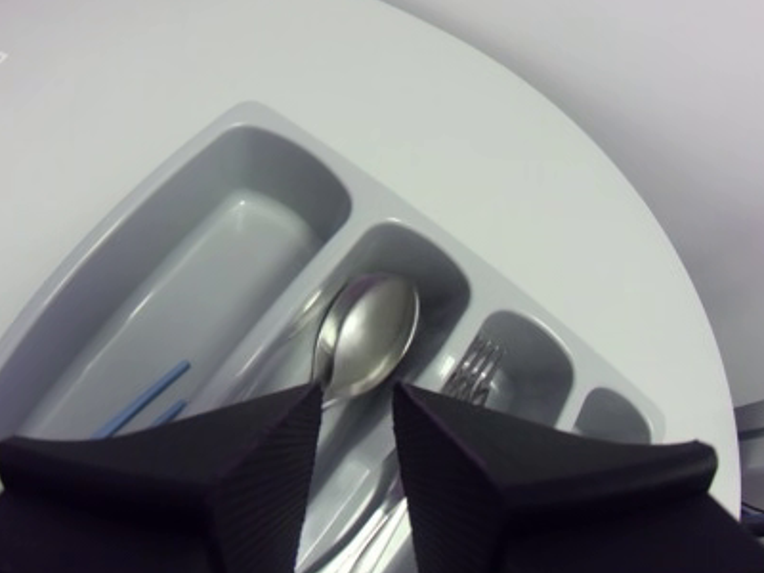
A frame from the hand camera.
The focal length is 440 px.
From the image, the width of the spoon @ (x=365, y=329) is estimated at 4.2 cm.
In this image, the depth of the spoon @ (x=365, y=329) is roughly 20.0 cm.
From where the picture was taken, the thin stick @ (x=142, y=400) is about 18.9 cm away.
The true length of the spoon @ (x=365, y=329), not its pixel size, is 6.9 cm.
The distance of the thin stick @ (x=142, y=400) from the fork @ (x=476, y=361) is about 16.8 cm.
